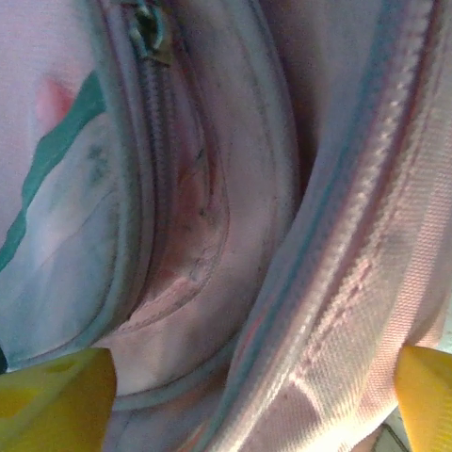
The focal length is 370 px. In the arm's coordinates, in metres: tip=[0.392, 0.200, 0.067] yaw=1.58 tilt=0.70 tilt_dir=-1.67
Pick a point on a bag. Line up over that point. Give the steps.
Bag: pixel (323, 311)
Going straight down, the gripper lands at: (254, 366)
Gap right in the image ≈ 0.016 m
Gap up in the image ≈ 0.023 m
Image right, in the arm's axes = (cos(yaw), sin(yaw)) = (cos(1.58), sin(1.58)) = (-0.009, 1.000)
Image up, in the arm's axes = (-sin(yaw), cos(yaw)) = (-1.000, -0.009)
Move = gap right * image right + gap up * image up = 0.016 * (-0.009, 1.000) + 0.023 * (-1.000, -0.009) = (-0.023, 0.016) m
Target = tip + move = (0.392, 0.200) + (-0.023, 0.016) = (0.369, 0.216) m
Distance to move = sqrt((-0.023)^2 + 0.016^2) = 0.028 m
Already lined up (within 0.02 m)? 0.028 >= 0.02, so no
